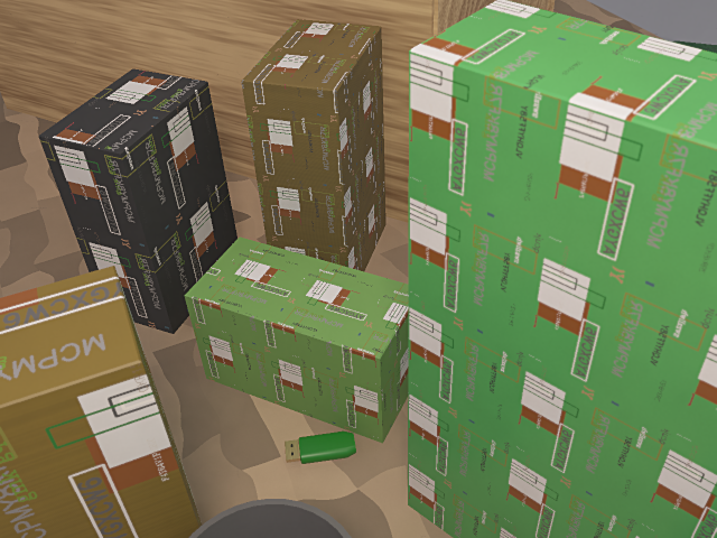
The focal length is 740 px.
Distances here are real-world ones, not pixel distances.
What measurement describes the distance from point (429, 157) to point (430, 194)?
1.6 cm

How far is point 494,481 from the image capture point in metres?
0.353

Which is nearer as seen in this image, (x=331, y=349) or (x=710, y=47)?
(x=331, y=349)

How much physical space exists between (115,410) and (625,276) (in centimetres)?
19.2

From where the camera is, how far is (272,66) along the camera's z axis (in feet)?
1.564

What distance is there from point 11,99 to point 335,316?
1.851 ft

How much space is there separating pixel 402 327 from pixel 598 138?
23.7cm

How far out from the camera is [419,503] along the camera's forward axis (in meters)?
0.419

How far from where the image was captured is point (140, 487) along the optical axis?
1.038ft

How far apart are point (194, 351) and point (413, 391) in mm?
225

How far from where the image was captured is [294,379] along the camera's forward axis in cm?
46.3

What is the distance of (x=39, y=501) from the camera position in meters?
0.297

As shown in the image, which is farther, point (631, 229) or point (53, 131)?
point (53, 131)

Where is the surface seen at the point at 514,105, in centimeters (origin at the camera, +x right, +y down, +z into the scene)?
(4.9, -5.1, 23.1)

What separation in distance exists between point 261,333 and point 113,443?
0.161 meters

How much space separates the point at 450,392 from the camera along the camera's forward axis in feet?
1.111

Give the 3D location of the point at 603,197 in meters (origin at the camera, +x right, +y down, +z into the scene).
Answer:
(0.075, -0.022, 0.227)

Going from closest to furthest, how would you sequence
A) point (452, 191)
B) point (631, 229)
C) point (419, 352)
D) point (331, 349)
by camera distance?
point (631, 229) < point (452, 191) < point (419, 352) < point (331, 349)

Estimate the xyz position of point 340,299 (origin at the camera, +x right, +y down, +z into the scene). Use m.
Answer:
(-0.011, 0.019, 0.449)

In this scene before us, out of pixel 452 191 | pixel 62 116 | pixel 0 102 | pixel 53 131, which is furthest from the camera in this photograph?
pixel 0 102

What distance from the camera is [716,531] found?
0.887ft

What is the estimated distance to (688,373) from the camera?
24.1 centimetres

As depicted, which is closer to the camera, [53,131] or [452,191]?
[452,191]
